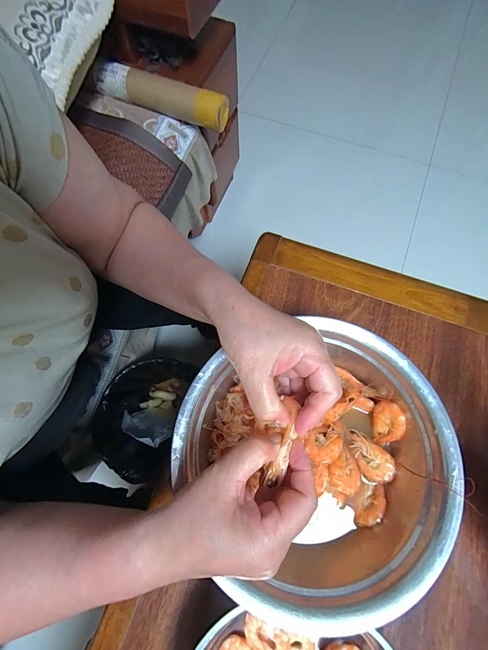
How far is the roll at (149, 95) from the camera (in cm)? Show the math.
Edge pixels: (90, 71), (229, 115)
Real span ≈ 29.5 cm
Span in the image = sqrt((229 - 90)^2 + (115 - 71)^2) = 146 px
Focal length ≈ 280 px
Depth = focal length * real span / span in the image = 280 * 29.5 / 146 = 56.6 cm
